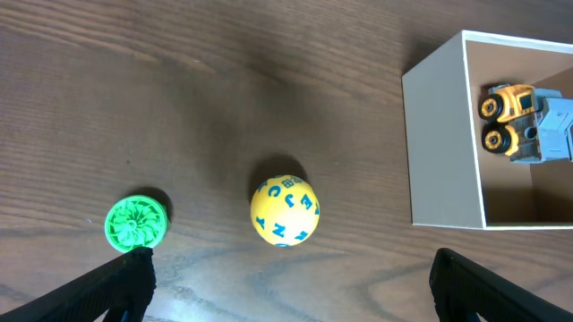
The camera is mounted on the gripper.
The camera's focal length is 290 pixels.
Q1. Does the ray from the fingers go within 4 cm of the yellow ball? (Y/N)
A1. N

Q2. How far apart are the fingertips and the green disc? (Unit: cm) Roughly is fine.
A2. 21 cm

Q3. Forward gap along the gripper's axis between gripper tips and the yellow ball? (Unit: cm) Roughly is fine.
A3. 14 cm

